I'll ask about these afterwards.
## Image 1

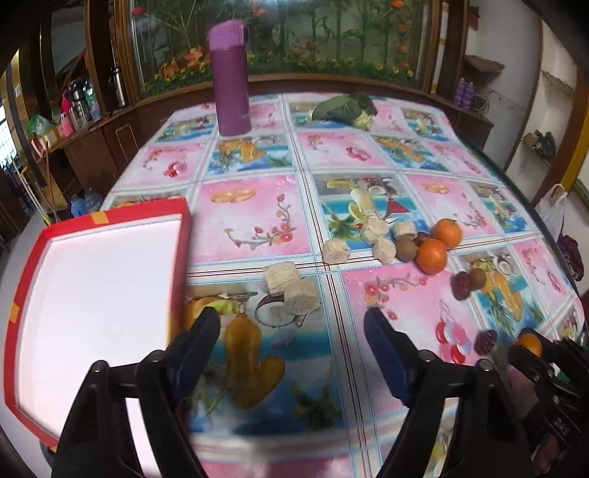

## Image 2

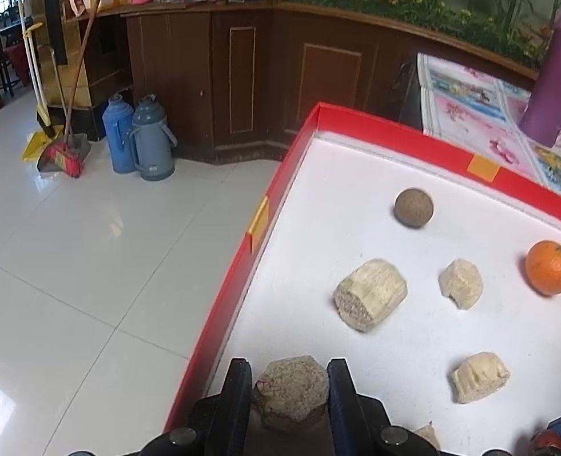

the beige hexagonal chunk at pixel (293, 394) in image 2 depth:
10.7 cm
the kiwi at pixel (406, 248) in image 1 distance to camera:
19.5 cm
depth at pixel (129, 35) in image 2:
127.0 cm
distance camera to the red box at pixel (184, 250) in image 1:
19.4 cm
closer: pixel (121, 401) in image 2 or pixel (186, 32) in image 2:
Pixel (121, 401) in image 2
